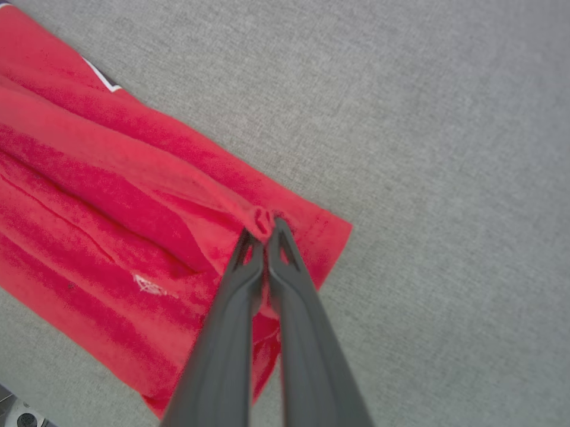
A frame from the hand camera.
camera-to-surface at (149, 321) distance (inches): 6.0
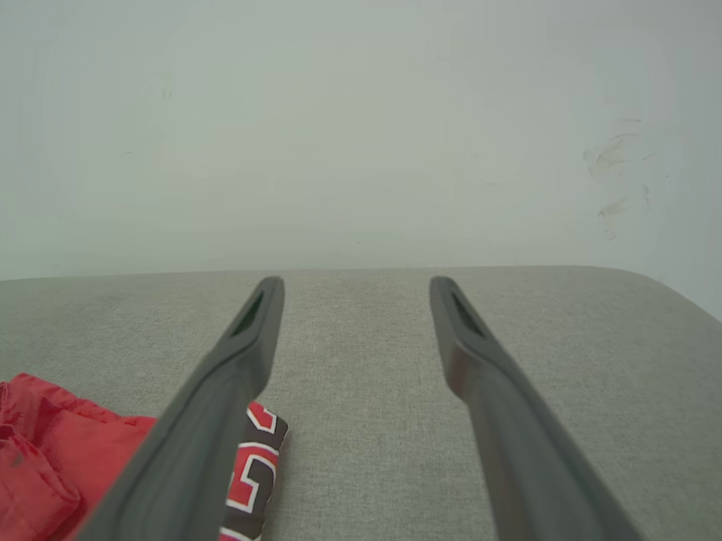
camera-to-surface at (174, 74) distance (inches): 24.0
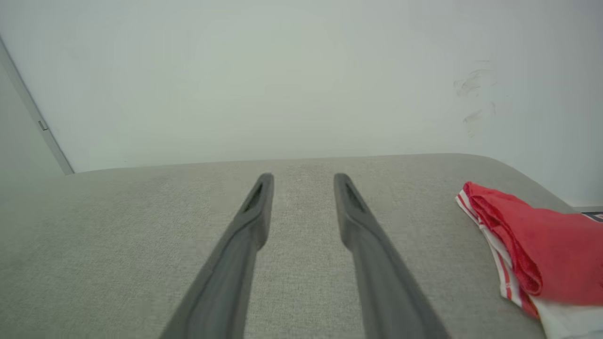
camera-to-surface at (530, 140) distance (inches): 24.3
